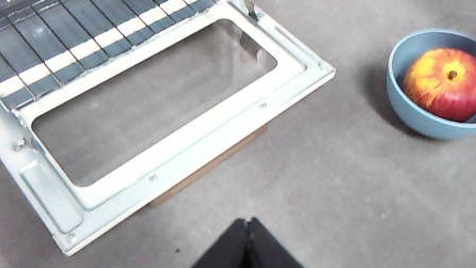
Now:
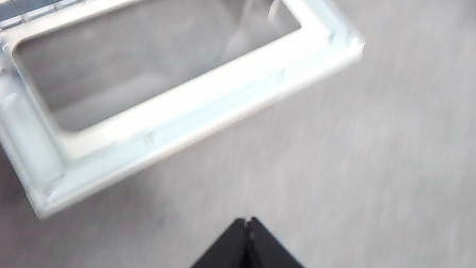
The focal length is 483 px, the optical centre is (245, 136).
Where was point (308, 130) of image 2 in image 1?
[299, 151]
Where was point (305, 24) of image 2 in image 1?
[280, 63]
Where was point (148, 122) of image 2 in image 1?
[153, 164]
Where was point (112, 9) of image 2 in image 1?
[113, 79]
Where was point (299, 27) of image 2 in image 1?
[275, 66]
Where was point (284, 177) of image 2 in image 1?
[283, 195]
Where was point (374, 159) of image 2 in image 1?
[363, 166]
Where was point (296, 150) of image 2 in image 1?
[290, 169]
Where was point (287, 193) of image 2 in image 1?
[288, 209]
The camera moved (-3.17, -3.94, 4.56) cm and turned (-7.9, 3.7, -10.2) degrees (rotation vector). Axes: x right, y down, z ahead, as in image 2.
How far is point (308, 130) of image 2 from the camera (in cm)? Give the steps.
Same point in image 1: (299, 151)
Lens distortion: small
Corrected for the turn = (299, 151) rotated by (7.9, -3.7, 10.2) degrees = (270, 91)
Shift in y = 91 - 130 = -39 px
Pixels from centre = 91 - 136 = -45 px
Depth = (focal length * move down - pixels from centre * move ahead) / shift = (483 * (-3.94) - (-45) * 4.56) / (-39) = (-1903.02 - (-205.2)) / (-39) = -1697.82 / (-39) = 43.5 cm
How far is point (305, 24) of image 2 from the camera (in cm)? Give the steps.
Same point in image 1: (280, 63)
Lens distortion: small
Corrected for the turn = (280, 63) rotated by (7.9, -3.7, 10.2) degrees = (268, -1)
Shift in x = 268 - 305 = -37 px
Pixels from centre = 268 - 245 = 23 px
Depth = (focal length * move right - pixels from centre * move ahead) / shift = (483 * (-3.17) - 23 * 4.56) / (-37) = (-1531.11 - 104.88) / (-37) = -1635.99 / (-37) = 44.2 cm
